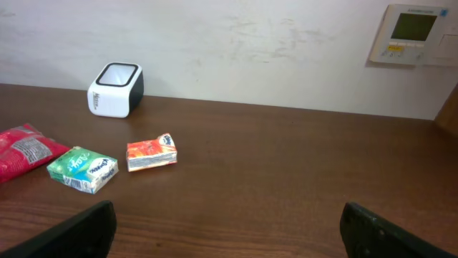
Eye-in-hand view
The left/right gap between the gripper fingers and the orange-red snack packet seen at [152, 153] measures 11.7 centimeters to the left.
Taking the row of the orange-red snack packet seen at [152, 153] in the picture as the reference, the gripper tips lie below it.
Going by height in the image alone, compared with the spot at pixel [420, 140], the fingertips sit lower.
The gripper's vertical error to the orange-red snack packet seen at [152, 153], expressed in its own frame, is 11.3 centimeters down.
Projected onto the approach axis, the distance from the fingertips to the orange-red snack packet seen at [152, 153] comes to 23.6 centimeters.
